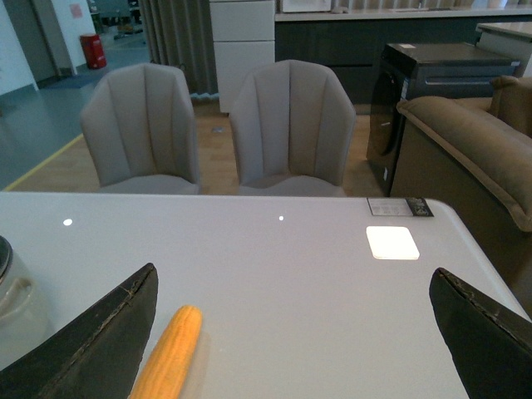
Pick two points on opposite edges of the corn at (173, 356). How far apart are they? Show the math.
True span ≈ 4.9 cm
Endpoints: (153, 348), (190, 364)
Apparent span = √((190 - 153)² + (364 - 348)²) = 40 px
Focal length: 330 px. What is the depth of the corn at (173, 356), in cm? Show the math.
Depth = focal length · true span / apparent span = 330 · 4.9 / 40 = 40.4 cm
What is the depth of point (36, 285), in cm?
42.9
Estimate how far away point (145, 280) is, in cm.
9.1
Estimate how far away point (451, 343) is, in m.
0.091
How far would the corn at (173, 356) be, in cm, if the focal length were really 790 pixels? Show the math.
Depth = focal length · true span / apparent span = 790 · 4.9 / 40 = 96.8 cm
